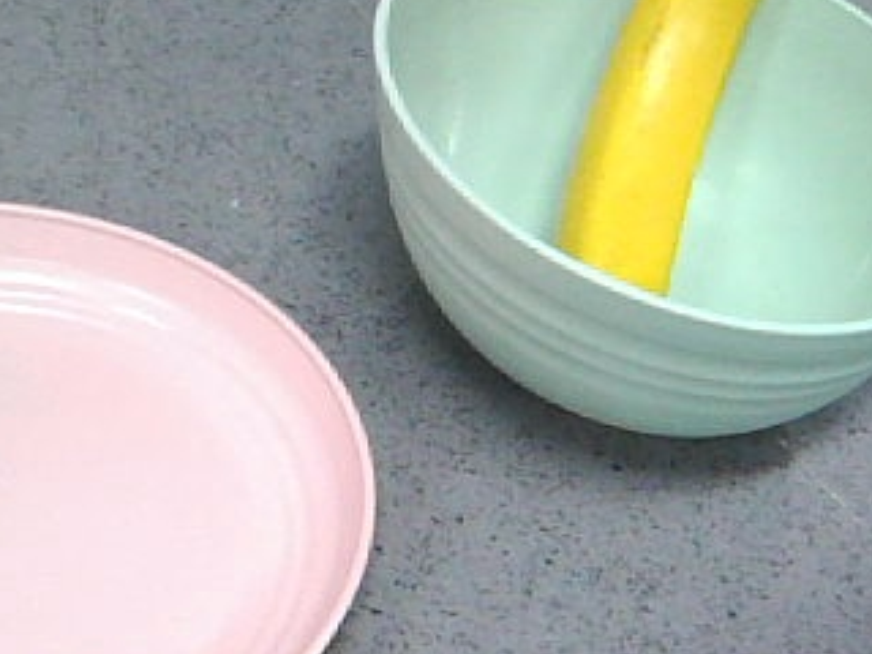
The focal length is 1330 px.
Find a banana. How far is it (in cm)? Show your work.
Position in the image: (671, 58)
Endpoints: (612, 55), (720, 92)
Apparent size = sqrt((720 - 612)**2 + (92 - 55)**2) = 114 px
Real size ~ 3.8 cm
Distance = focal length * real size / apparent size = 1330 * 3.8 / 114 = 44.3 cm
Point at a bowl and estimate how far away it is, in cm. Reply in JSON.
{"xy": [848, 192], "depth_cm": 47.4}
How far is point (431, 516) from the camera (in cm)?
39.8
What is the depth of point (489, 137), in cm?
46.7
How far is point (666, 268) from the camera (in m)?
0.437
